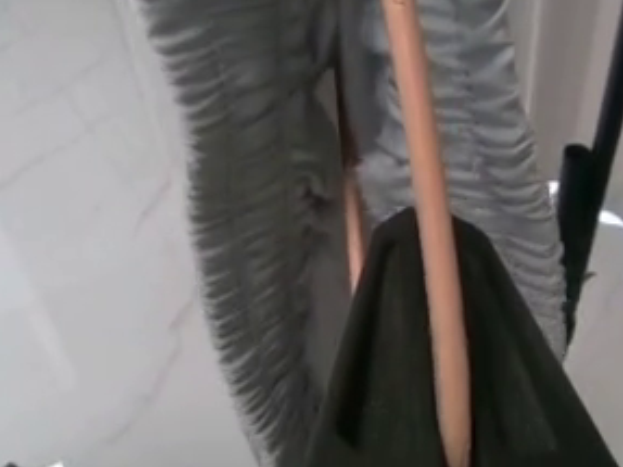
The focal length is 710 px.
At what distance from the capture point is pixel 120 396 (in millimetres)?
1307

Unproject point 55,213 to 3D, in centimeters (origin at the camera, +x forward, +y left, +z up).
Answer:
(170.4, 59.8, 4.6)

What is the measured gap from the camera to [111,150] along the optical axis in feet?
6.151

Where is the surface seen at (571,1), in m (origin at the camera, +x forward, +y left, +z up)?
(1.335, -0.506, 0.451)

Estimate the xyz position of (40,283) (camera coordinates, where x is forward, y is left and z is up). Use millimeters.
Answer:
(1541, 574, -106)

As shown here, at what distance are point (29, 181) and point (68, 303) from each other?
464 millimetres

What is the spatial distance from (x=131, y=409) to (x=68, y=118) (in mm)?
1025

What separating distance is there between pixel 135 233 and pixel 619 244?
3.490 ft

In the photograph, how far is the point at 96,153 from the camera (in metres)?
1.873

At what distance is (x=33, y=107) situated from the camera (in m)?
2.066

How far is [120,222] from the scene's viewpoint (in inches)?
65.58

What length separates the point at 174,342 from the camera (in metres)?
1.385

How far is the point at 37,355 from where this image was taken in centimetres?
139.4

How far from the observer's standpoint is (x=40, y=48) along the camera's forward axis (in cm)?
234.0

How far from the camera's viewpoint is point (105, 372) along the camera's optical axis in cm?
134.9
